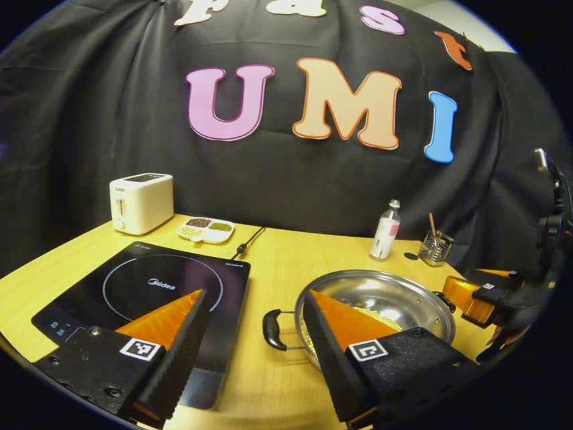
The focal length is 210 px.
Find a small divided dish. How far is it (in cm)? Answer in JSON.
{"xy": [205, 229], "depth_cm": 59.5}
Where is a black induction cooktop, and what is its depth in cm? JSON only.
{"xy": [149, 287], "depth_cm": 27.8}
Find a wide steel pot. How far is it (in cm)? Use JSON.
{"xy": [398, 294], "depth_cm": 27.7}
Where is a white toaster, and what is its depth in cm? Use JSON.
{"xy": [141, 202], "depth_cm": 50.3}
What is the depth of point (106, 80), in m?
0.540
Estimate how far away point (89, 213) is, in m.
0.644
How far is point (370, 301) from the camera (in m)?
0.296
